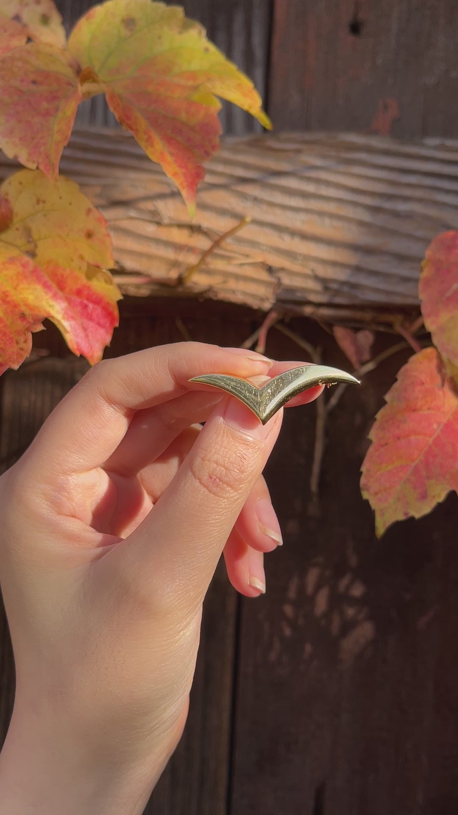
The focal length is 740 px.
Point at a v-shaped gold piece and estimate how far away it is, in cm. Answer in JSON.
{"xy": [275, 386], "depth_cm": 21.5}
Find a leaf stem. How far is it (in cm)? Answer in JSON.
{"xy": [212, 248], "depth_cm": 27.2}
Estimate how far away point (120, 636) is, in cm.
21.7
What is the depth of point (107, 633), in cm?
21.7
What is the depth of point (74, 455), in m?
0.244
